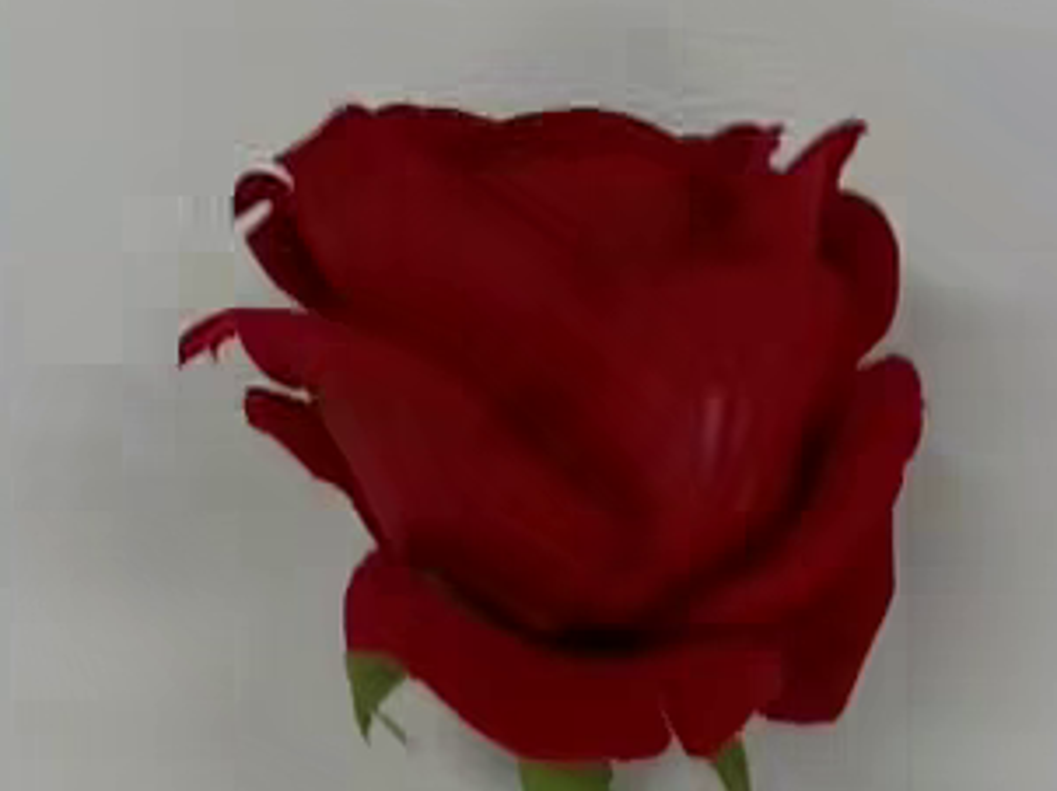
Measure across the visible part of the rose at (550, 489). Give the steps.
True size ≈ 6.6 cm
Opposite edges: (545, 760), (558, 113)
Size in the image = sqrt((558 - 545)^2 + (760 - 113)^2) = 647 px
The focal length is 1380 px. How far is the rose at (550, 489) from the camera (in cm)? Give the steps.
Distance from the camera = focal length * true size / size in the image = 1380 * 6.6 / 647 = 14.1 cm
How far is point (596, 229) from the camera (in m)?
0.135
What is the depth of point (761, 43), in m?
0.199
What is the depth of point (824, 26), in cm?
19.8
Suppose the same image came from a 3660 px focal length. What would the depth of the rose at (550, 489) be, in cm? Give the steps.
Distance from the camera = focal length * true size / size in the image = 3660 * 6.6 / 647 = 37.3 cm
